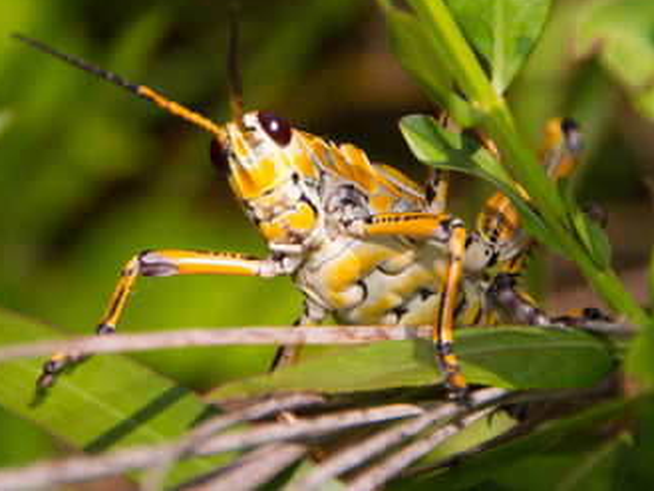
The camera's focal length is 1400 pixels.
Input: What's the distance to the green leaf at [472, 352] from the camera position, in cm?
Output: Its depth is about 12.9 centimeters.
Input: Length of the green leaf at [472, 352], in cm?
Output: It comes to about 3.8 centimeters.
